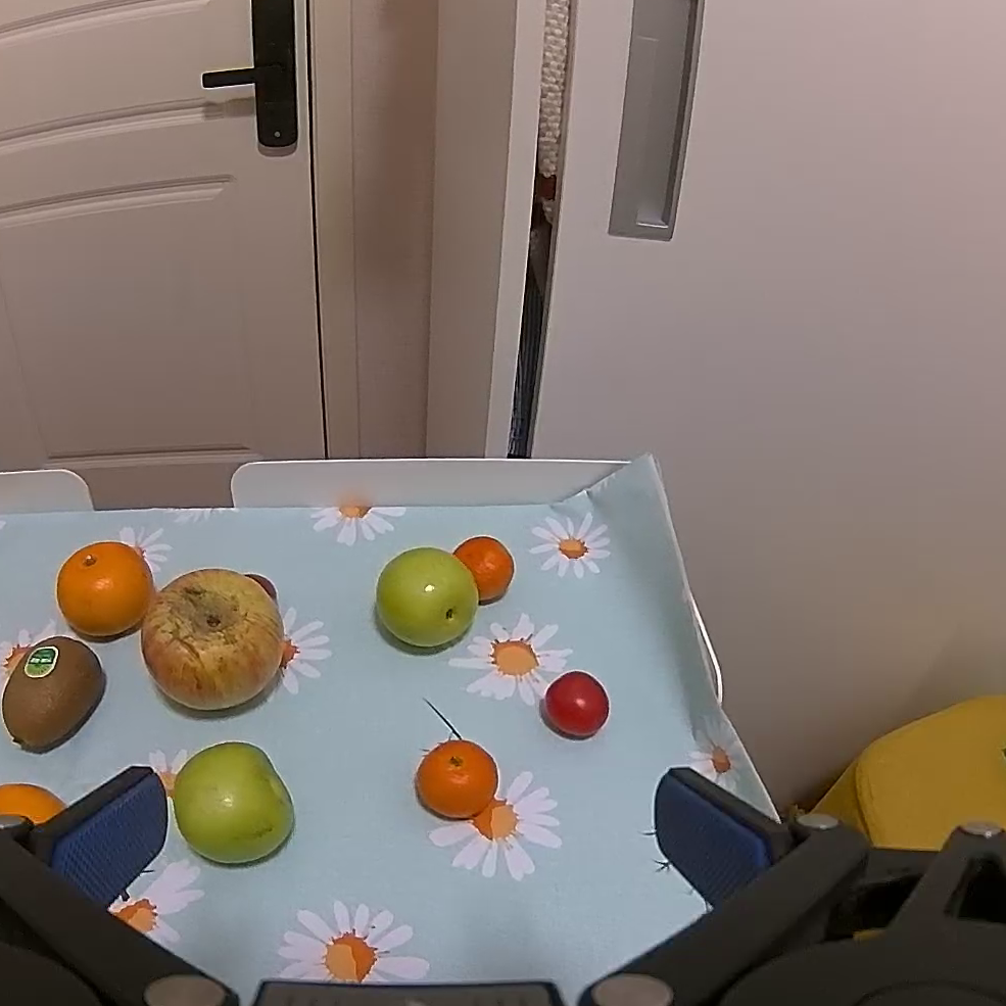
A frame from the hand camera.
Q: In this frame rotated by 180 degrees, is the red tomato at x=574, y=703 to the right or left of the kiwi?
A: left
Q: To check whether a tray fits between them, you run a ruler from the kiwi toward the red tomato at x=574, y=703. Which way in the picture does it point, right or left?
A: right
